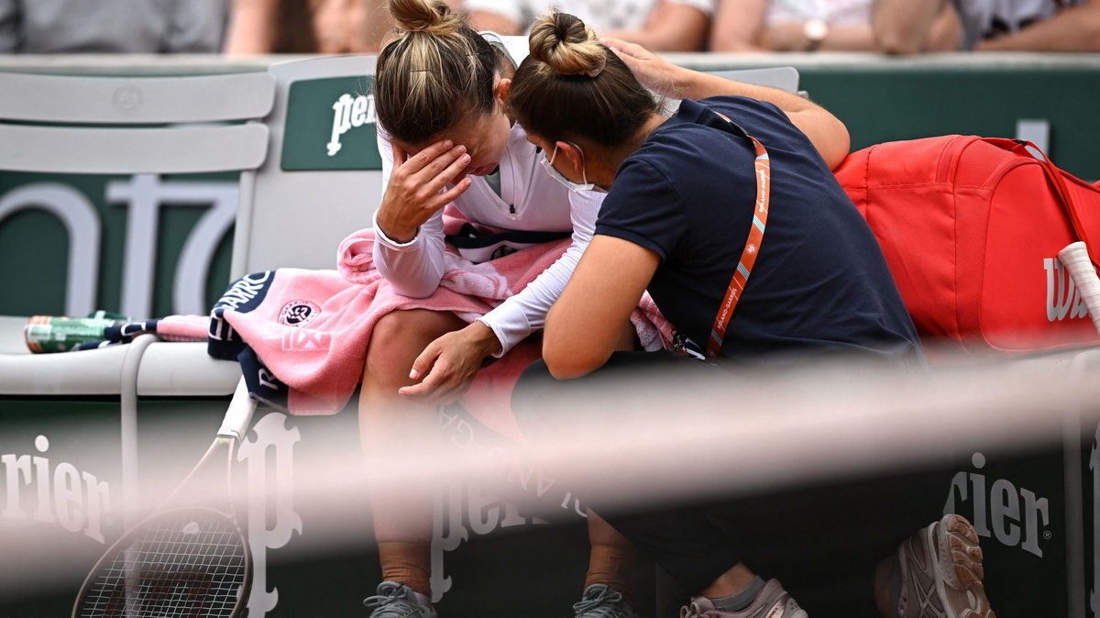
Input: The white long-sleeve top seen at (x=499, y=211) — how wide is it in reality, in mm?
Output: 457 mm
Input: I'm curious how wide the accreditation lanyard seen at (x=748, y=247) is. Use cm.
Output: 2.1 cm
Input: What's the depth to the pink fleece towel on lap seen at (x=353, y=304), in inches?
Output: 113.2 in
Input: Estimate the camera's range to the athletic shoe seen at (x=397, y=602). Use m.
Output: 2.677 m
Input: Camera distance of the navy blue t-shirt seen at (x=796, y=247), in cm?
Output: 244.0 cm
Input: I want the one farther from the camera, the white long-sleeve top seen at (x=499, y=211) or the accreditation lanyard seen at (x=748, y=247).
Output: the white long-sleeve top
